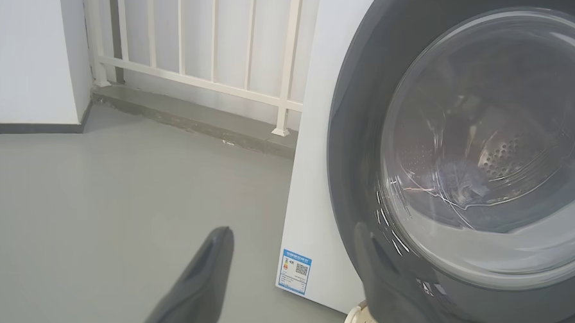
From the camera's point of view, is the white railing @ (215,30) or point (422,121) farther away? The white railing @ (215,30).
How far back from the lens is point (244,139)? ~154.7 cm.
what depth is point (115,259) at ~77.2 cm.
Distance of point (266,82) from the lens? ~152.0 cm.
What's the length of the vector from the white railing @ (215,30) to point (266,82)? ~31.7 cm.
How much farther from the viewer is point (269,231) than point (459,49)? ~51.9 cm.
Estimate how far from the lens point (178,228) is. ~92.4 cm.
